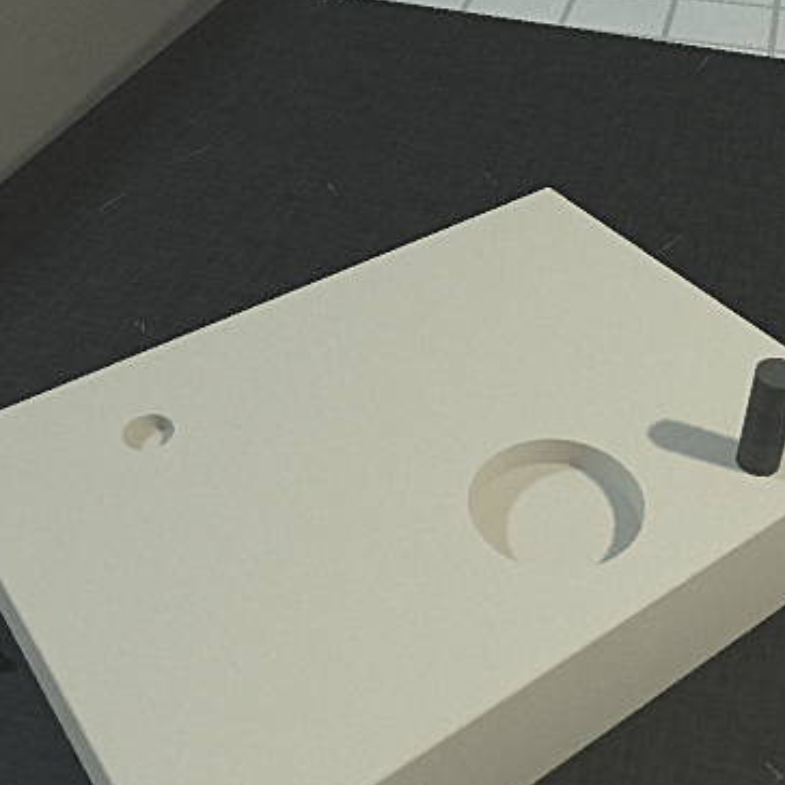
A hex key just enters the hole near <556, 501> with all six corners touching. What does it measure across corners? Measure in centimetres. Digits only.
4
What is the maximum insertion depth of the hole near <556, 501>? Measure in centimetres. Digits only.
1
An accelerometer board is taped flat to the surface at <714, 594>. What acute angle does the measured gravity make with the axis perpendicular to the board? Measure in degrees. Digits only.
90
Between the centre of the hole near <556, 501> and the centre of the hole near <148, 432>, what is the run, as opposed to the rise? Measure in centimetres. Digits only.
11
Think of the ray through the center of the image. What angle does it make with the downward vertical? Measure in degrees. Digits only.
48
